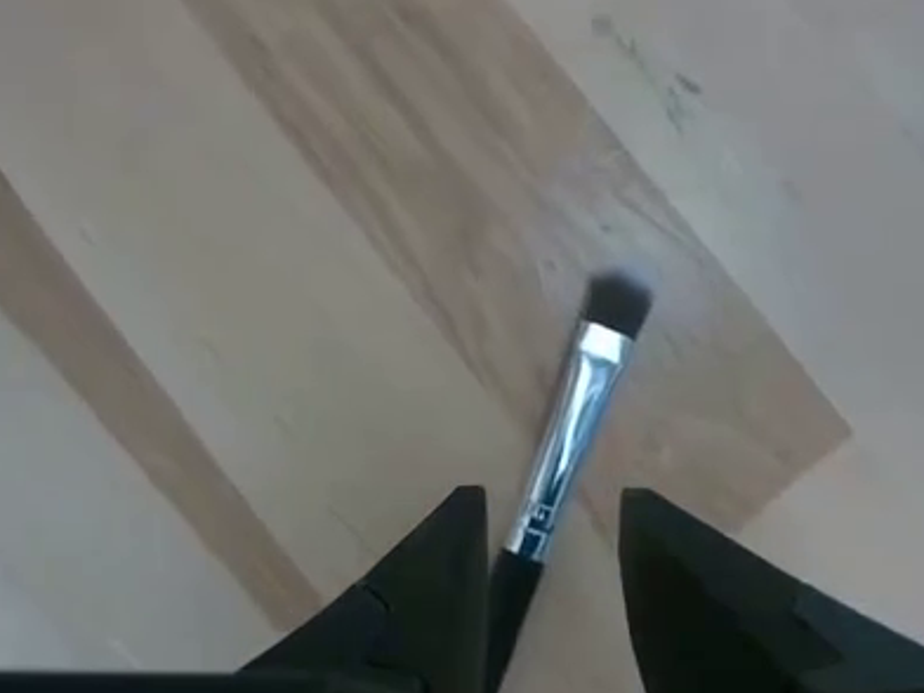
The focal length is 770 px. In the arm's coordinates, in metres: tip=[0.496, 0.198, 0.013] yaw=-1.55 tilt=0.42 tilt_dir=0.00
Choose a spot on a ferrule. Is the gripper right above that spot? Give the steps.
Ferrule: at (529, 526)
Where the gripper would land: (542, 497)
Error right in the image ≈ -0.003 m
Error up in the image ≈ -0.005 m
Image right, in the arm's axes = (cos(yaw), sin(yaw)) = (cos(-1.55), sin(-1.55)) = (0.021, -1.000)
Image up, in the arm's axes = (-sin(yaw), cos(yaw)) = (1.000, 0.021)
Move = error right × image right + error up × image up = -0.003 × (0.021, -1.000) + (-0.005) × (1.000, 0.021) = (-0.005, 0.003) m
Target = tip + move = (0.496, 0.198) + (-0.005, 0.003) = (0.491, 0.201) m
Length of the move = √((-0.005)² + 0.003²) = 0.006 m
Lined up (within 0.02 m)? 0.006 < 0.02, so yes
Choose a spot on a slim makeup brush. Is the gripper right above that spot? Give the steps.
Slim makeup brush: at (578, 413)
Where the gripper would land: (542, 497)
Error right in the image ≈ 0.005 m
Error up in the image ≈ 0.015 m
Image right, in the arm's axes = (cos(yaw), sin(yaw)) = (cos(-1.55), sin(-1.55)) = (0.021, -1.000)
Image up, in the arm's axes = (-sin(yaw), cos(yaw)) = (1.000, 0.021)
Move = error right × image right + error up × image up = 0.005 × (0.021, -1.000) + 0.015 × (1.000, 0.021) = (0.015, -0.005) m
Target = tip + move = (0.496, 0.198) + (0.015, -0.005) = (0.511, 0.193) m
Length of the move = √(0.015² + (-0.005)²) = 0.016 m
Lined up (within 0.02 m)? 0.016 < 0.02, so yes
